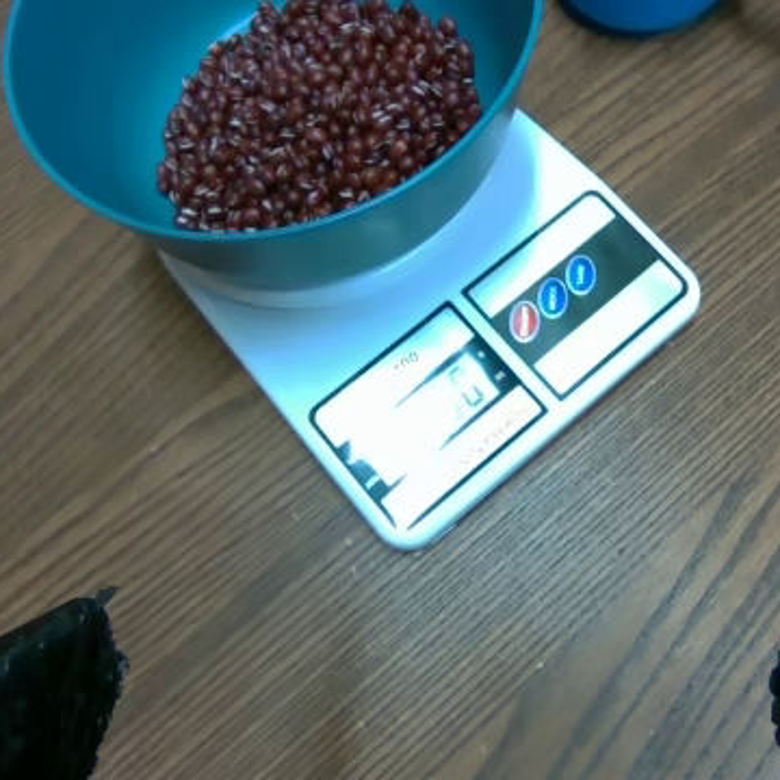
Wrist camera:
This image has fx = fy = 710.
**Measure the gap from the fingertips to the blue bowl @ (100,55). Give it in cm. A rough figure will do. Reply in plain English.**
approx 25 cm

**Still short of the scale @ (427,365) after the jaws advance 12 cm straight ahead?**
Yes

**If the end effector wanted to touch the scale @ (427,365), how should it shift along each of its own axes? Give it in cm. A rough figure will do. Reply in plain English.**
Move 1 cm to the left, 3 cm down and 16 cm forward.

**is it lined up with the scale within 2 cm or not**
No

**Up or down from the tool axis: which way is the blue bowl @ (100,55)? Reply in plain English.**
It's up.

